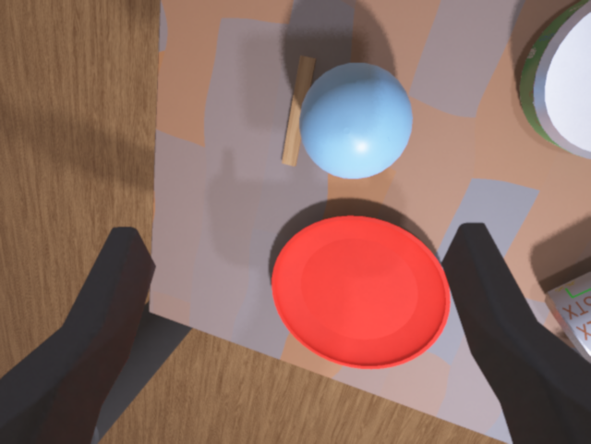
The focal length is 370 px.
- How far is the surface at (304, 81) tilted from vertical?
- Approximately 90°
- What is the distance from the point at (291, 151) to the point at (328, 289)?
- Approximately 117 mm
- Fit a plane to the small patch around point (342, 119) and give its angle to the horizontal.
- Approximately 10°
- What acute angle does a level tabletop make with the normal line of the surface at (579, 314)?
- Approximately 36°
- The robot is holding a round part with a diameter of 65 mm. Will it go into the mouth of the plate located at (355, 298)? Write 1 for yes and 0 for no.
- 1
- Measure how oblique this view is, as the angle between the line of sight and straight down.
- Approximately 27°
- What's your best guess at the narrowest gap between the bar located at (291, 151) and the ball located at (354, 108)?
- Approximately 15 mm
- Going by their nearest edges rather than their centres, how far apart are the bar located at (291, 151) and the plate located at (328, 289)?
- Approximately 44 mm
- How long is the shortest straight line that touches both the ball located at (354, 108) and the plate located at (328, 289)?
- Approximately 38 mm
